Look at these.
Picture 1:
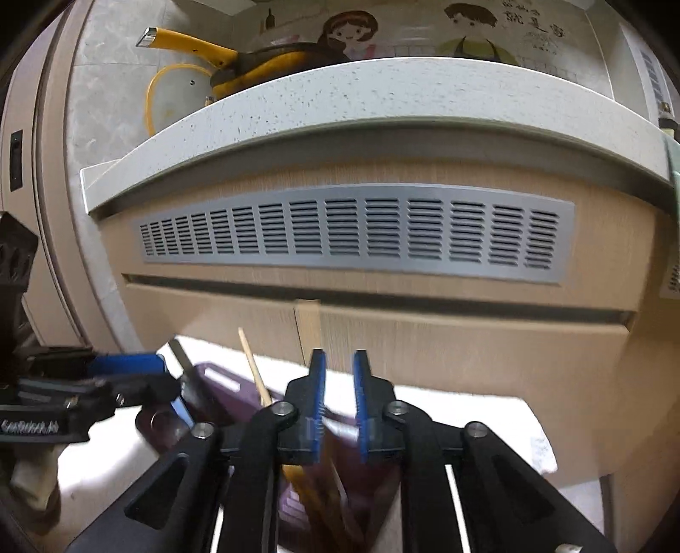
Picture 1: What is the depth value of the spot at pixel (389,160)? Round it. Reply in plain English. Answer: From the look of it, the spot at pixel (389,160) is 20 centimetres from the camera.
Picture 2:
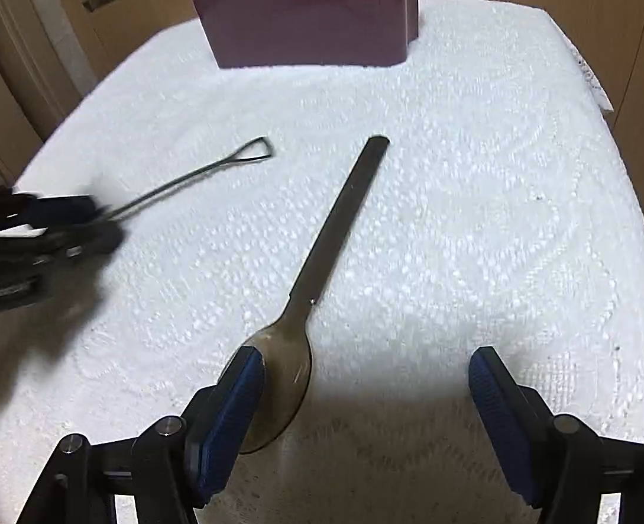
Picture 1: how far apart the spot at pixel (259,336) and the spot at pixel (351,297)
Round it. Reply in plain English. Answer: Measured point to point, the spot at pixel (259,336) and the spot at pixel (351,297) are 15 centimetres apart.
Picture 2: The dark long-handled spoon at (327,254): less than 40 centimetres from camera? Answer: yes
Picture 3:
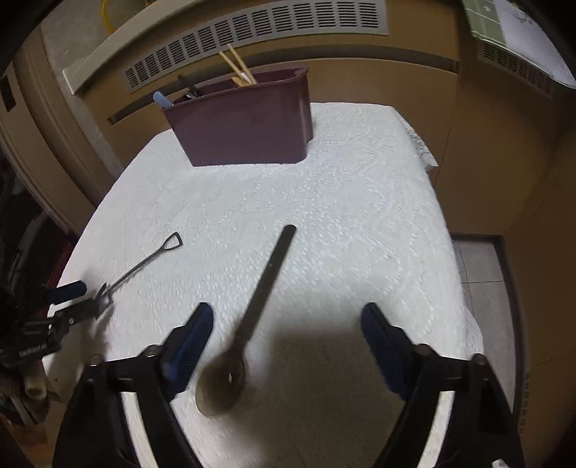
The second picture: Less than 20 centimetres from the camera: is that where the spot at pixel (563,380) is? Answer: yes
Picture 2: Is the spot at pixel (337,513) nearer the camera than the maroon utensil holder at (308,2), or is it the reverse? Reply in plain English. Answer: Between the spot at pixel (337,513) and the maroon utensil holder at (308,2), the one that comes first in depth is the spot at pixel (337,513).
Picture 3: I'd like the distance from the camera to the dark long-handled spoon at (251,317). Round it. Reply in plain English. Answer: Measured from the camera, the dark long-handled spoon at (251,317) is 16 centimetres away.
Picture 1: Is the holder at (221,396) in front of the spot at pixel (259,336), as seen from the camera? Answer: yes
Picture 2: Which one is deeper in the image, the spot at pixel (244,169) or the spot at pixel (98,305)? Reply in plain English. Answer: Seen from the camera, of the spot at pixel (98,305) and the spot at pixel (244,169) the further one is the spot at pixel (244,169).
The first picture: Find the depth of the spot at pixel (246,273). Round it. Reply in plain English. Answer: The estimated depth of the spot at pixel (246,273) from the camera is 30 centimetres.
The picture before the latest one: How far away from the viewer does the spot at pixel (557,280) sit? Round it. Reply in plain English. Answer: In camera coordinates, the spot at pixel (557,280) has a depth of 13 centimetres.
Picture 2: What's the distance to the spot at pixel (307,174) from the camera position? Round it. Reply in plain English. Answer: The spot at pixel (307,174) lies at roughly 19 centimetres from the camera.
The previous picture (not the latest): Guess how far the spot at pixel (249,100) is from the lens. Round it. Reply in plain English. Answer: Seen from the camera, the spot at pixel (249,100) lies at a depth of 25 centimetres.
